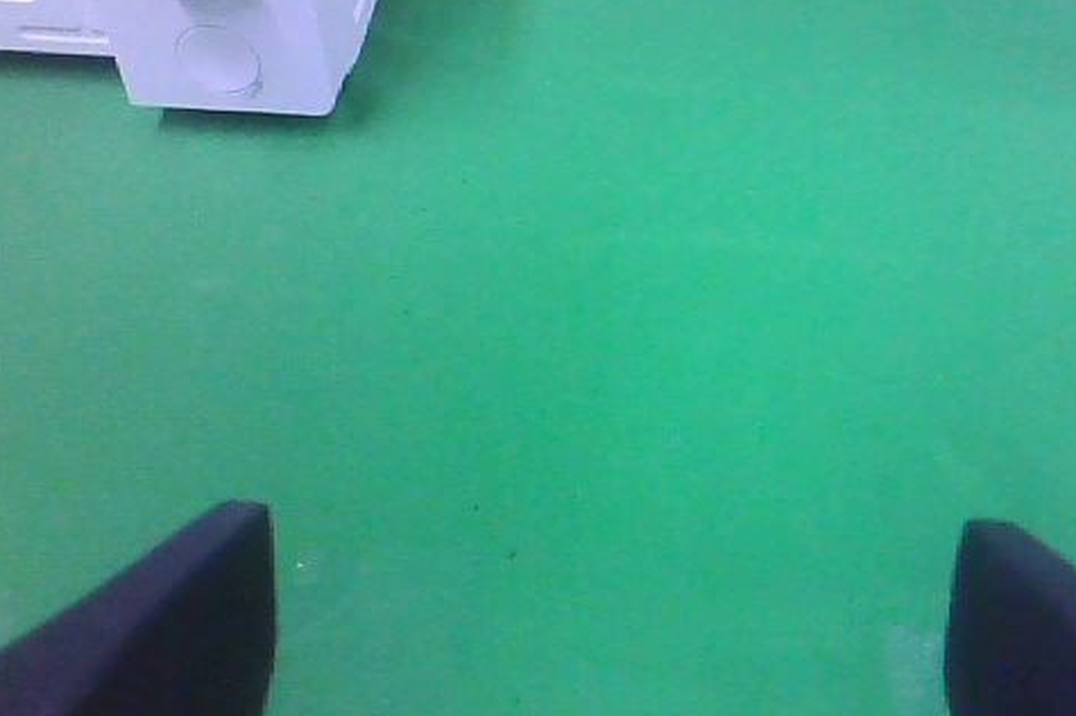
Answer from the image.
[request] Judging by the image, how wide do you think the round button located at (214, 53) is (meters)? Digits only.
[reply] 0.034
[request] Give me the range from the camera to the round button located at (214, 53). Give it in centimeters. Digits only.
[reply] 48.7
